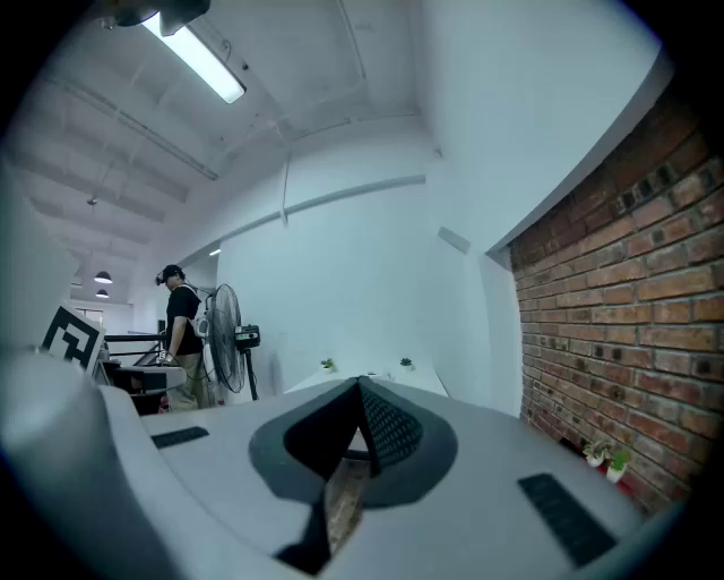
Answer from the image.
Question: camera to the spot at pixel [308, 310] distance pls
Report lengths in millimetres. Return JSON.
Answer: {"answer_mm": 1192}

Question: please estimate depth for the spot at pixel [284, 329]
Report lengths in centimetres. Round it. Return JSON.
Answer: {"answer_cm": 122}

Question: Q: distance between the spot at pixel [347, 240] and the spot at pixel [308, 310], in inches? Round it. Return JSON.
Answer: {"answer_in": 23}

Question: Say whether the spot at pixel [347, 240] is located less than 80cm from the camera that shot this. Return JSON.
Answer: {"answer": false}

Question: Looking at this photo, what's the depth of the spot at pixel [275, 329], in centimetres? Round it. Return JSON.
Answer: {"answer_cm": 124}

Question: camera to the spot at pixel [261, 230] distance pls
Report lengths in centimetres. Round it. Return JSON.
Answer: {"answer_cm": 139}

